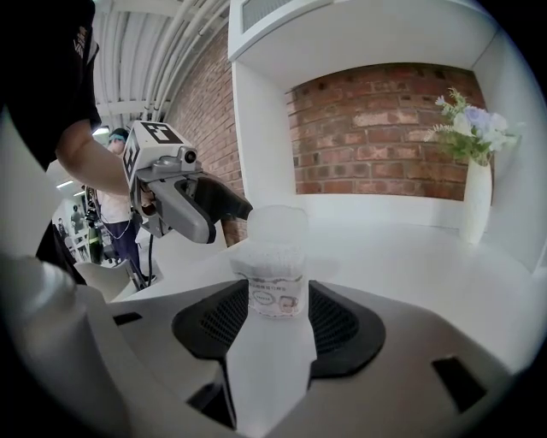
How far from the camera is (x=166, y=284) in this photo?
0.608 feet

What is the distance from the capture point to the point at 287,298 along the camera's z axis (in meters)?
0.108

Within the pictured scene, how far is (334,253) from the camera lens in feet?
0.759

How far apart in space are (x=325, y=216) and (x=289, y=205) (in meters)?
0.135

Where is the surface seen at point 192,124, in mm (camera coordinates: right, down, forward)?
(-838, -946, 1010)

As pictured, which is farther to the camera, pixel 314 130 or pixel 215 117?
pixel 215 117

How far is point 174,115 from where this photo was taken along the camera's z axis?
130.6 cm

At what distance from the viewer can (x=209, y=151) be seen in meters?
0.928

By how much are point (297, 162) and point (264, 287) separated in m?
0.534

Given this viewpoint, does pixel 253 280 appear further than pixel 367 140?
No

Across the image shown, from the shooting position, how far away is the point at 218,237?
2.787 ft

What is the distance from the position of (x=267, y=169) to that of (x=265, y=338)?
0.369 m

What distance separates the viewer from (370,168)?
0.374m

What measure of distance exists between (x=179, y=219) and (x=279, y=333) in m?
0.150

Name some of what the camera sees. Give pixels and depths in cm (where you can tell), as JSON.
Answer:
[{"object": "container", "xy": [274, 287], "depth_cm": 10.5}, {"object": "frosted translucent lid", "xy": [274, 224]}]

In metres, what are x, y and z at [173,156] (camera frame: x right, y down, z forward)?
(-0.138, -0.082, 0.139)

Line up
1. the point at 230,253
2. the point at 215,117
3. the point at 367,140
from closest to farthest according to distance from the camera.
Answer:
the point at 230,253 → the point at 367,140 → the point at 215,117

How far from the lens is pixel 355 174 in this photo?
0.410 meters
